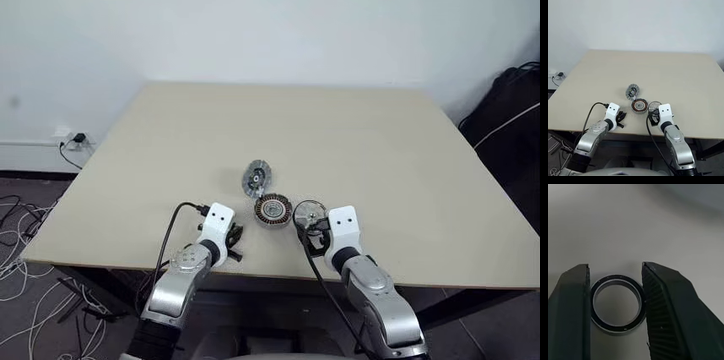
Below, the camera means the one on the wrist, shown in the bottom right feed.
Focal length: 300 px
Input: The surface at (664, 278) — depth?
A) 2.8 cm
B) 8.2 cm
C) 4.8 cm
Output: B
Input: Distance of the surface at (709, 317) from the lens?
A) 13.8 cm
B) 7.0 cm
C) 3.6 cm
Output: B
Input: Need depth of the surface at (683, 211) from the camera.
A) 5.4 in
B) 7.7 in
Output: A
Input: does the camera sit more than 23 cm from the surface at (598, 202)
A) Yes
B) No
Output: B
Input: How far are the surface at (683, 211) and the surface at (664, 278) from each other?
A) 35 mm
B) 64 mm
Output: B
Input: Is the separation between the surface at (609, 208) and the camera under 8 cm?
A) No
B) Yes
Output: A
